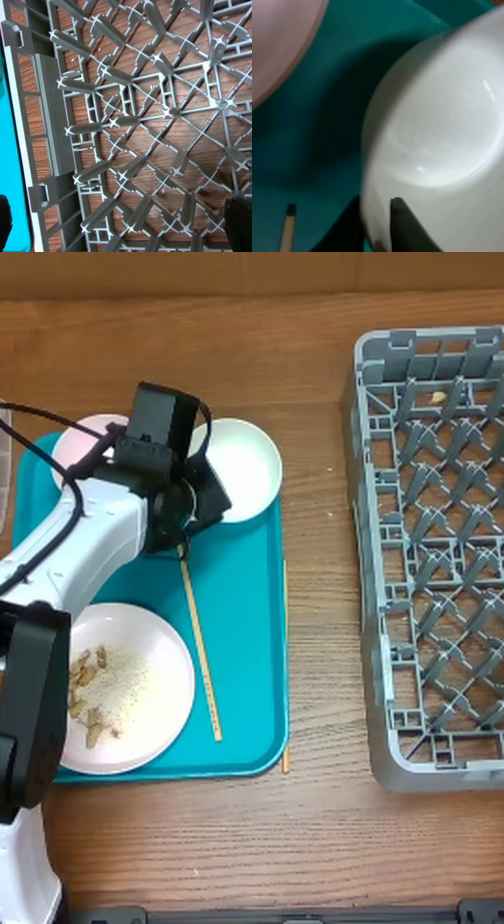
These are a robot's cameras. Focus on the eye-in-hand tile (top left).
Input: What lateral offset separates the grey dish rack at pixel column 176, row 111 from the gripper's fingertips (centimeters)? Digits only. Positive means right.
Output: +6.7
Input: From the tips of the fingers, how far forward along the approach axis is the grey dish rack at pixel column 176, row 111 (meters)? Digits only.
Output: 0.175
